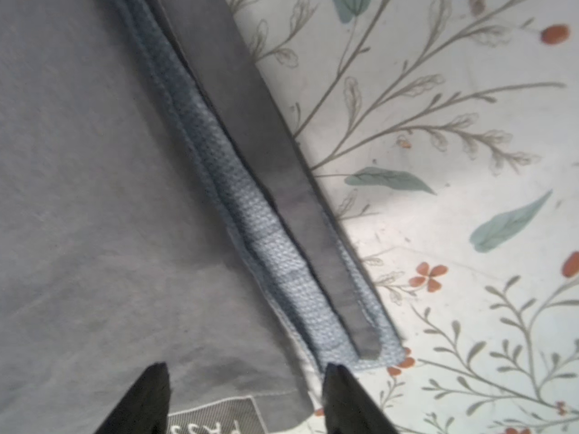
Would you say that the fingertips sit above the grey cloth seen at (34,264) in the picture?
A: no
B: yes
A
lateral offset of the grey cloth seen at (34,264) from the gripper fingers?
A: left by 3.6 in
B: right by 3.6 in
A
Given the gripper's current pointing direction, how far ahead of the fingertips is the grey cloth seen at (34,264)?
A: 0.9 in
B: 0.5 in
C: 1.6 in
C
